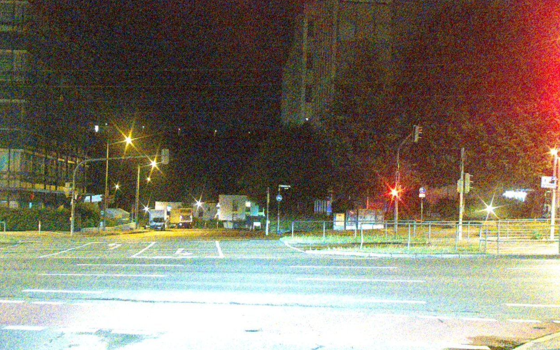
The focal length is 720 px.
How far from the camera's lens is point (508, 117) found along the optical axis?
171ft

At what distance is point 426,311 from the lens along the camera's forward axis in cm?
1204

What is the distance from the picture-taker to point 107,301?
12220mm

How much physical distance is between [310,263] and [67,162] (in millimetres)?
53808

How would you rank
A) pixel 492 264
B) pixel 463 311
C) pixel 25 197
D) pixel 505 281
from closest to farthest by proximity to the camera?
pixel 463 311, pixel 505 281, pixel 492 264, pixel 25 197

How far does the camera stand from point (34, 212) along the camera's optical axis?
180 ft

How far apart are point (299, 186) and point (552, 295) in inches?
1720

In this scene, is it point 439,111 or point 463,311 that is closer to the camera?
point 463,311

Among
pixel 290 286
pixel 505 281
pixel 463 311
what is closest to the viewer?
pixel 463 311

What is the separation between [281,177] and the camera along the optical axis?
58.0 metres

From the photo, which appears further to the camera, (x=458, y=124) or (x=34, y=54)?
(x=34, y=54)

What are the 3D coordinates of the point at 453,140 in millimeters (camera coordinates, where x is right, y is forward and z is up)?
(12722, 53737, 2378)

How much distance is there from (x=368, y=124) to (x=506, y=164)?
1037 centimetres

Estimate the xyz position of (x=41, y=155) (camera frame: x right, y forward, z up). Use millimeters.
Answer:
(-20884, 62901, 1607)

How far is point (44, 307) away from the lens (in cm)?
1111

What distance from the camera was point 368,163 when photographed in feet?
169

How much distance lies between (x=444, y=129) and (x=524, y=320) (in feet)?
145

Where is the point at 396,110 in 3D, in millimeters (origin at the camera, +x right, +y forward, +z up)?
(9050, 56782, 4735)

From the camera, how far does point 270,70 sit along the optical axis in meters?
27.6

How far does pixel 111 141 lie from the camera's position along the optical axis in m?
67.8

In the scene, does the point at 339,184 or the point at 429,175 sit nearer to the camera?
the point at 339,184

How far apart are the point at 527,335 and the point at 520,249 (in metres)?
18.2

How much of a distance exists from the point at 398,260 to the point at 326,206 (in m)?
43.2
